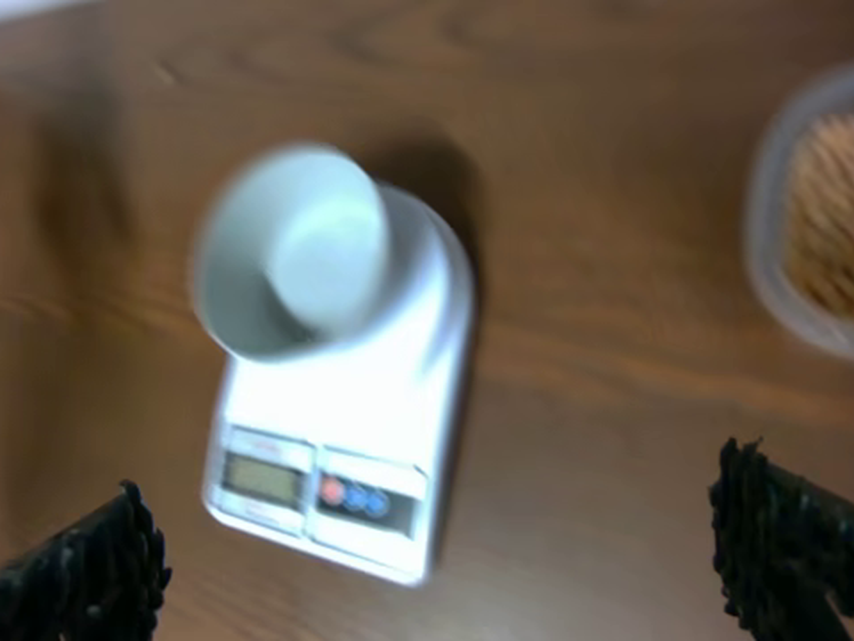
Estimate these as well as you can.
Prompt: Pulling the bowl seen at (294, 253) toward the side edge of the photo it's closest to: right or left?
Response: Left

Prompt: Pushing it toward the image centre, which direction does the bowl seen at (294, 253) go: right or left?
Response: Right

